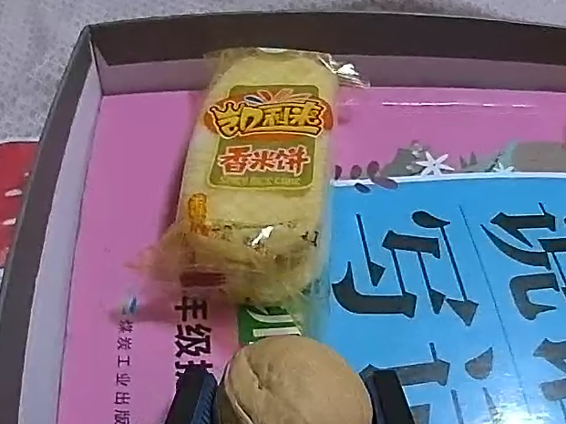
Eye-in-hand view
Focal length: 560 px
[request] Reading the image from its top edge downward, does the tan walnut come before the yellow rice cracker packet @ (260, 181)?
a) no
b) yes
[reply] a
[request] To push the shallow grey box @ (32, 273) off the farther of the photo's left and right edges, which side of it do I poke, right or left?
a) right
b) left
[reply] b
[request] Zoomed in at the top of this image and scrolling down, which of the tan walnut or the yellow rice cracker packet @ (260, 181) comes into view first?
a) the yellow rice cracker packet
b) the tan walnut
[reply] a
[request] Would the shallow grey box @ (32, 273) appear on the left or right if this photo were shown unmirrored?
a) left
b) right
[reply] a
